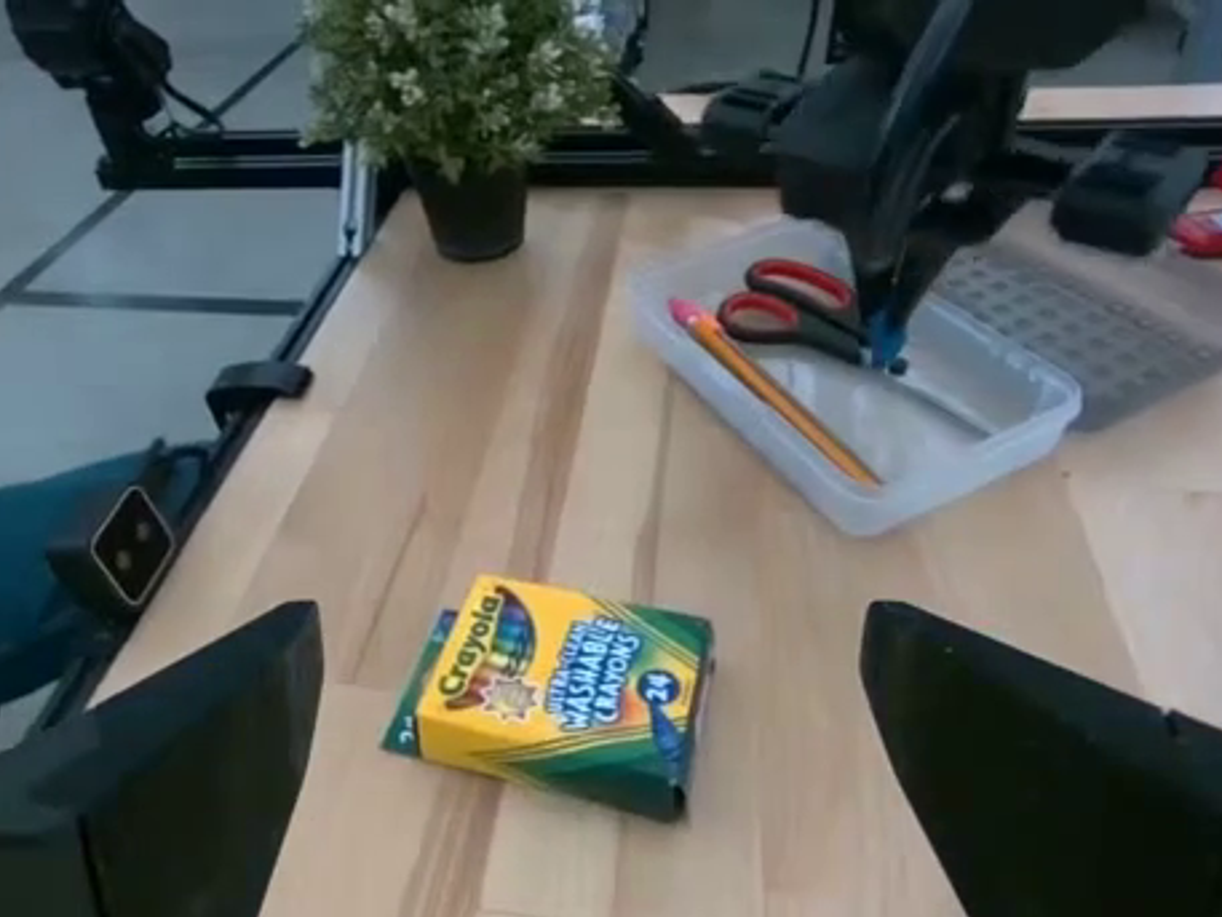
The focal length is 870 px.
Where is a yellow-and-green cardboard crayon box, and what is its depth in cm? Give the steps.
Location: (560, 683)
Opposite edges: (531, 784), (579, 592)
Size in pixels = √((579 - 531)² + (784 - 592)²) = 198 px
Real size ≈ 7.7 cm
Depth = focal length × real size / size in pixels = 870 × 7.7 / 198 = 33.8 cm
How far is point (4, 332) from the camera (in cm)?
213.4
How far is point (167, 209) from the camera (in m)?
2.58
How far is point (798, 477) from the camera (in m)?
0.40
